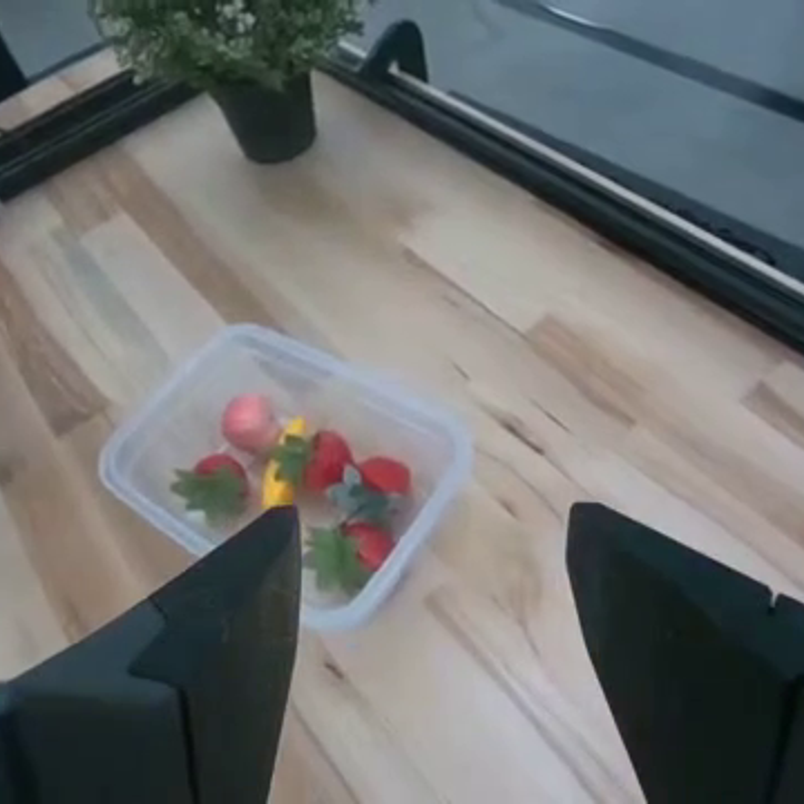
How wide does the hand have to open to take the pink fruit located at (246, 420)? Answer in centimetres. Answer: approx. 3.1 cm
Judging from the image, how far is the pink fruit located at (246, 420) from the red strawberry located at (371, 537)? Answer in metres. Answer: approx. 0.103 m
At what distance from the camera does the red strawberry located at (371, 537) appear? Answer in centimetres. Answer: approx. 35.0 cm
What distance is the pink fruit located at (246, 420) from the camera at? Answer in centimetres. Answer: approx. 40.4 cm
